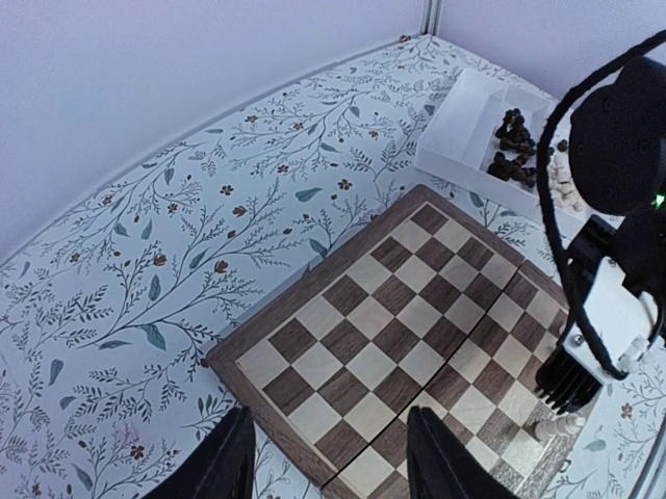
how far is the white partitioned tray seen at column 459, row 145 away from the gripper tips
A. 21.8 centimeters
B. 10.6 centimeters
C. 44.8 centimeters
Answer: C
